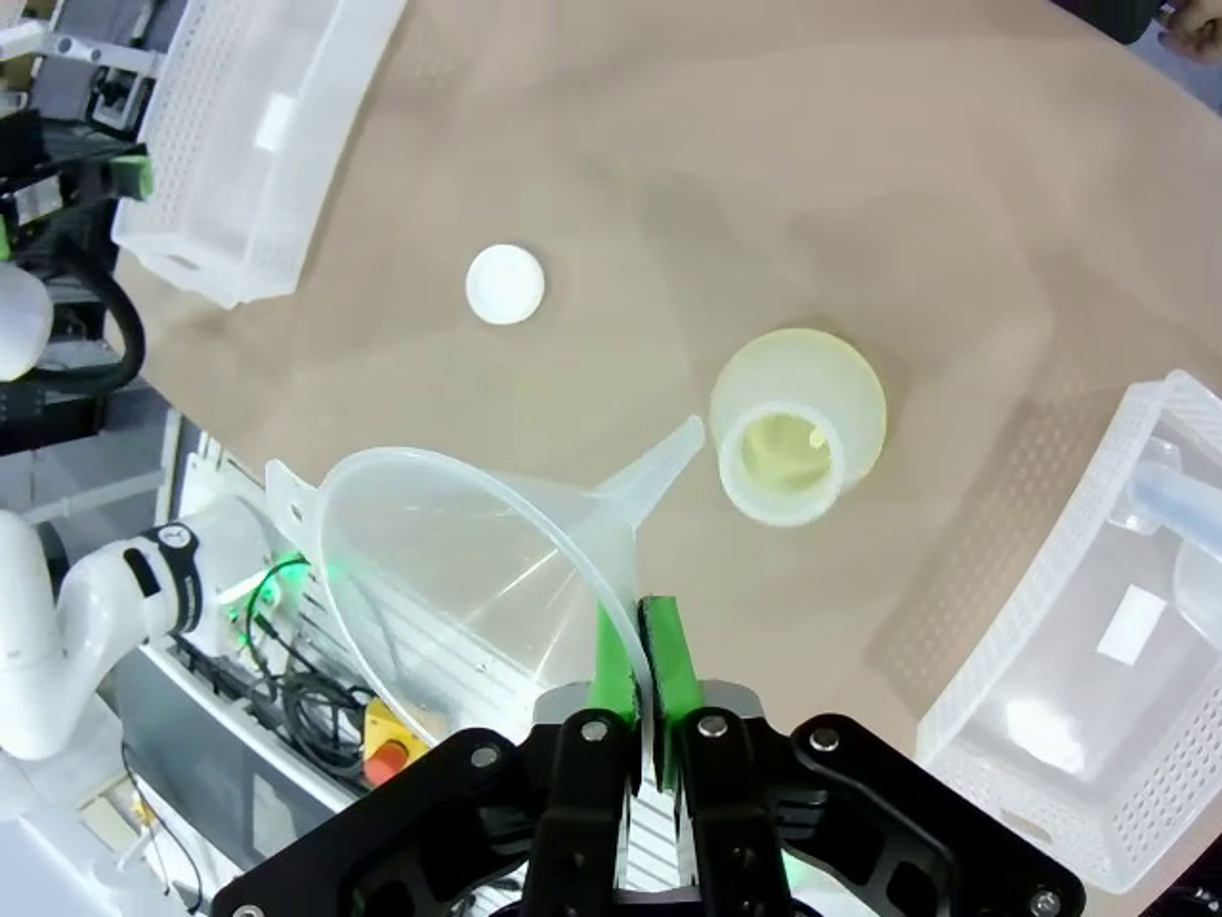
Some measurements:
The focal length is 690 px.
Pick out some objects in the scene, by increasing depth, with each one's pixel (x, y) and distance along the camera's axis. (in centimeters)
- white plastic basket: [1085, 719], 37.8 cm
- white round cap: [505, 283], 44.7 cm
- white plastic basket: [254, 104], 49.6 cm

